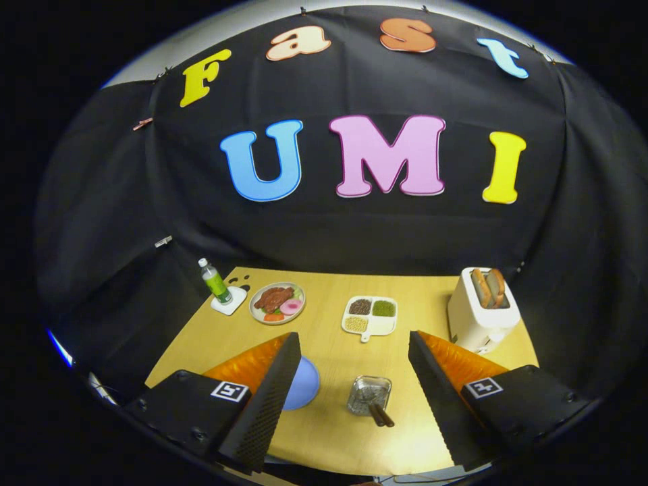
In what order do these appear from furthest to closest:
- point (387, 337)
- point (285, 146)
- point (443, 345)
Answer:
point (285, 146) → point (387, 337) → point (443, 345)

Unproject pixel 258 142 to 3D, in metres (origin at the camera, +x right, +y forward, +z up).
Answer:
(-0.245, 0.689, 0.405)

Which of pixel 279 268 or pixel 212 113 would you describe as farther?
pixel 279 268

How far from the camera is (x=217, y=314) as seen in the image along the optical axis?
2.385ft

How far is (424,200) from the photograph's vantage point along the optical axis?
0.680 m

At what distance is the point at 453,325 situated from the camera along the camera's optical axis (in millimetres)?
474

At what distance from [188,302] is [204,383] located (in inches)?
50.17

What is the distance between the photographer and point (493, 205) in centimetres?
61.5

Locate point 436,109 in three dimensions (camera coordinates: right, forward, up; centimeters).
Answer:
(32.4, 49.9, 48.4)

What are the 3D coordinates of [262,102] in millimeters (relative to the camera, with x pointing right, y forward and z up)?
(-234, 600, 555)

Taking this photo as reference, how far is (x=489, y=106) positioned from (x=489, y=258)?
69.3 centimetres

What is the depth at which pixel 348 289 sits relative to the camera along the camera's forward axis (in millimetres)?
775

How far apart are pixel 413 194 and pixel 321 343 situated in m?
0.606

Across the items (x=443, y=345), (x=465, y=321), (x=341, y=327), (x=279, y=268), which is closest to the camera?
(x=443, y=345)

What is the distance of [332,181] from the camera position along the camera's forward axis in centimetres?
72.1

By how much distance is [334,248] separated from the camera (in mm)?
867

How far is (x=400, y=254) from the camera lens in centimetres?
81.6

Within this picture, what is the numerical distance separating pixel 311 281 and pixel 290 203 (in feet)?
1.155

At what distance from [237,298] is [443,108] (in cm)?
104.8

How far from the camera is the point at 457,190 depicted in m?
0.629

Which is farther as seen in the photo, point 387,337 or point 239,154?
point 239,154

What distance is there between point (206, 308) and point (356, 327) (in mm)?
599

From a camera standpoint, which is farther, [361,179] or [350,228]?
[350,228]
